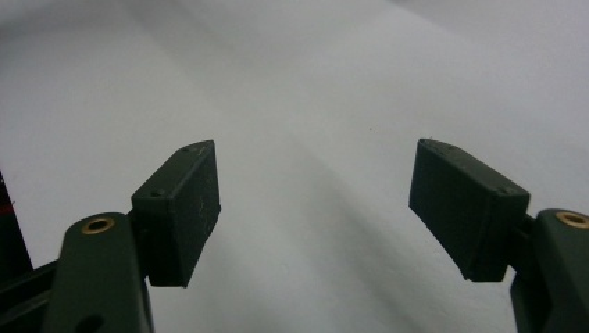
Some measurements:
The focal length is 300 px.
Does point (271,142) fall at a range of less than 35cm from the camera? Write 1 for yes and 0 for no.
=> 1
